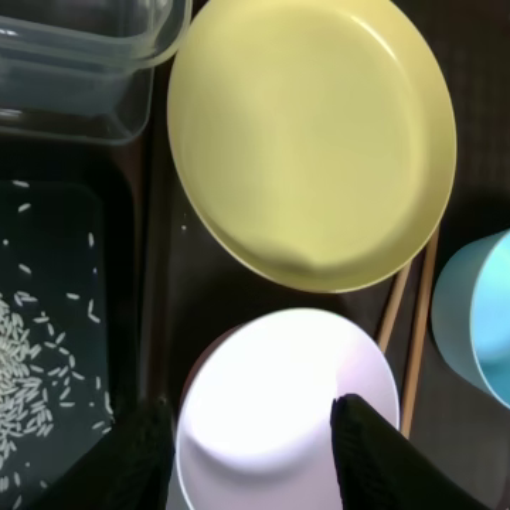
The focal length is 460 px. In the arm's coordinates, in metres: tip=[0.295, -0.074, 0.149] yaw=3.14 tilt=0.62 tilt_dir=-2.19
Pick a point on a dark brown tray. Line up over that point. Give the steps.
Dark brown tray: at (492, 37)
Spot straight below the gripper: (133, 331)
Error right in the picture: about 0.255 m
Error up in the picture: about 0.204 m
Picture right, in the arm's axes = (cos(yaw), sin(yaw)) = (cos(3.14), sin(3.14)) = (-1.000, 0.002)
Picture up, in the arm's axes = (-sin(yaw), cos(yaw)) = (-0.002, -1.000)
Move = error right * picture right + error up * picture up = 0.255 * (-1.000, 0.002) + 0.204 * (-0.002, -1.000) = (-0.255, -0.203) m
New position = tip + move = (0.295, -0.074) + (-0.255, -0.203) = (0.040, -0.277) m
Length of the move = sqrt((-0.255)^2 + (-0.203)^2) = 0.326 m
Lined up before moving (within 0.02 m)? 0.326 >= 0.02, so no
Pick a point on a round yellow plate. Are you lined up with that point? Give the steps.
Round yellow plate: at (312, 128)
Spot straight below the gripper: (133, 331)
Error right in the picture: about 0.104 m
Error up in the picture: about 0.118 m
Picture right, in the arm's axes = (cos(yaw), sin(yaw)) = (cos(3.14), sin(3.14)) = (-1.000, 0.002)
Picture up, in the arm's axes = (-sin(yaw), cos(yaw)) = (-0.002, -1.000)
Move = error right * picture right + error up * picture up = 0.104 * (-1.000, 0.002) + 0.118 * (-0.002, -1.000) = (-0.104, -0.118) m
New position = tip + move = (0.295, -0.074) + (-0.104, -0.118) = (0.191, -0.192) m
Length of the move = sqrt((-0.104)^2 + (-0.118)^2) = 0.157 m
Lined up (within 0.02 m)? 0.157 >= 0.02, so no
